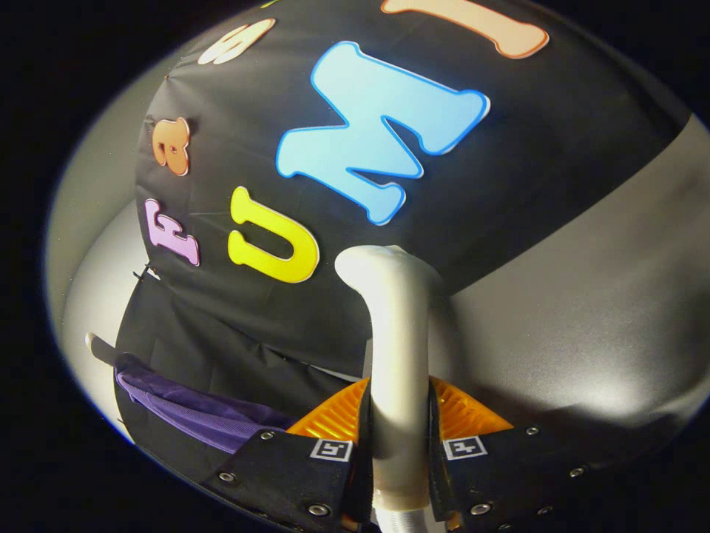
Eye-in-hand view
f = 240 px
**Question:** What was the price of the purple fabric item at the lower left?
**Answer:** The price of the purple fabric item cannot be determined from the photo.

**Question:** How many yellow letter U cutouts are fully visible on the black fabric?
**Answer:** There is one yellow letter U cutout fully visible.

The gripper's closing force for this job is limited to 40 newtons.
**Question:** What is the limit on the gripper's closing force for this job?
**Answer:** The closing force is limited to 40 newtons.

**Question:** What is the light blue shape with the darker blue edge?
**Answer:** It is a decorative cutout of the letter M.

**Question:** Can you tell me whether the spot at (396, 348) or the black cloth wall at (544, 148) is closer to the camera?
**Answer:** The spot at (396, 348)

